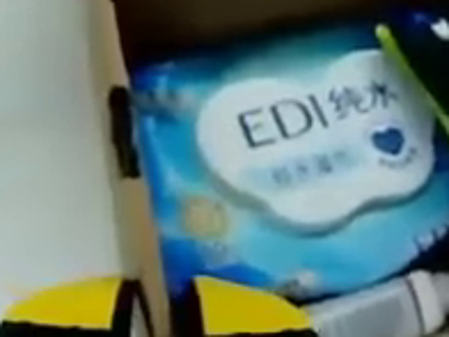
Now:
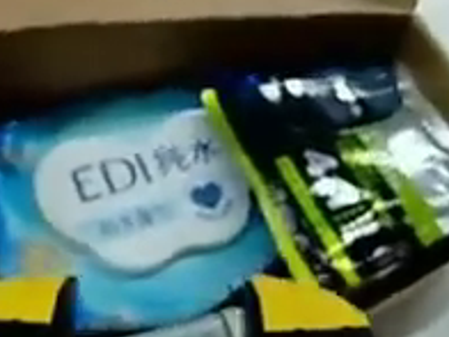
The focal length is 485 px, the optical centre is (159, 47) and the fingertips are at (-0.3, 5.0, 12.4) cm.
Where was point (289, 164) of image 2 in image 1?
out of view
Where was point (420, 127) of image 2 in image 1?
out of view
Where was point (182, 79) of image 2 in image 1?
[347, 18]
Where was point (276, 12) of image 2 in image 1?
out of view
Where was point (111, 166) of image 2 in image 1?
[282, 108]
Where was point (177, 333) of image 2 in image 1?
[361, 301]
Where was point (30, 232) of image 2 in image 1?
[190, 185]
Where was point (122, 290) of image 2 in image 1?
[300, 249]
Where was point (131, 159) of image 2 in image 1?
[305, 101]
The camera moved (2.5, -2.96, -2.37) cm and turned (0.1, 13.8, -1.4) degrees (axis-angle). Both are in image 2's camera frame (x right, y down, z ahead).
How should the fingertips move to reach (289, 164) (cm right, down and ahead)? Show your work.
Match in image 1: out of view, so can't triangulate
Depth ≈ 22.4 cm
Right of the camera ≈ 6.3 cm
Down from the camera ≈ 5.7 cm
Offset = (right, down, depth) - fingertips = (6.3, 5.7, 22.4) - (-0.3, 5.0, 12.4) = (6.6, 0.7, 10.0) cm
Would the fingertips close on that exact spot? no
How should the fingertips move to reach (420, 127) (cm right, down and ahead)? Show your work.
Match in image 1: out of view, so can't triangulate
Depth ≈ 26.2 cm
Right of the camera ≈ 15.9 cm
Down from the camera ≈ 4.9 cm
Offset = (right, down, depth) - fingertips = (15.9, 4.9, 26.2) - (-0.3, 5.0, 12.4) = (16.2, -0.1, 13.8) cm
Would the fingertips close on that exact spot? no
